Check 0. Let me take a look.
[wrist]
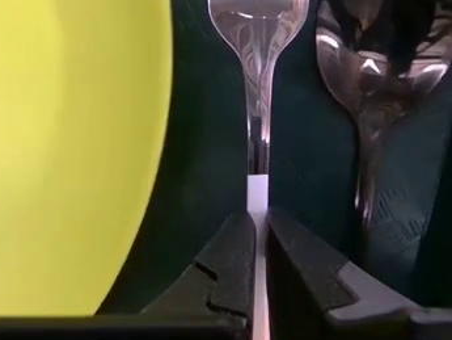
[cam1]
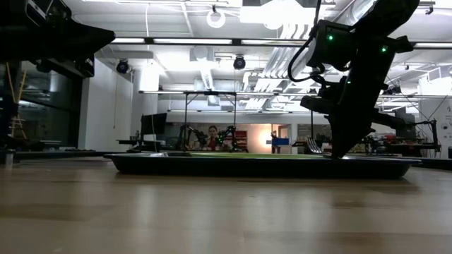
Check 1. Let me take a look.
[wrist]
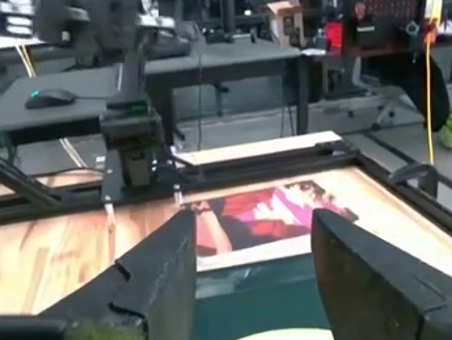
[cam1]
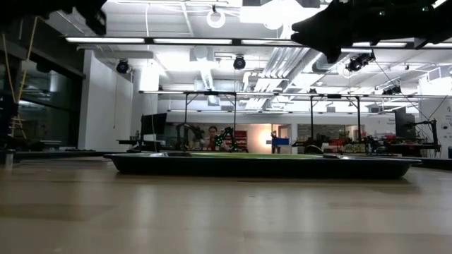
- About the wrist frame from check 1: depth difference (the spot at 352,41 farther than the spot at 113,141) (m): 1.580
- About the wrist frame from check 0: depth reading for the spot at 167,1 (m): 0.106
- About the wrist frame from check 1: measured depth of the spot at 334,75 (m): 3.634
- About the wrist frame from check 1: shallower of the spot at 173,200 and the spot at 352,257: spot at 352,257
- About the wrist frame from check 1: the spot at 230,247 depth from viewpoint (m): 0.527
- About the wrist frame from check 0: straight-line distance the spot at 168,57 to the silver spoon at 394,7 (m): 0.064
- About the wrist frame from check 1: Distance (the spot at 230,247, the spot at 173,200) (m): 0.164
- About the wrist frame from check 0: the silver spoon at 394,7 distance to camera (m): 0.116
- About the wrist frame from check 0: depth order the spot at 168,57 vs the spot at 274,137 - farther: spot at 274,137
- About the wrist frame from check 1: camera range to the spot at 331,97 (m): 3.675
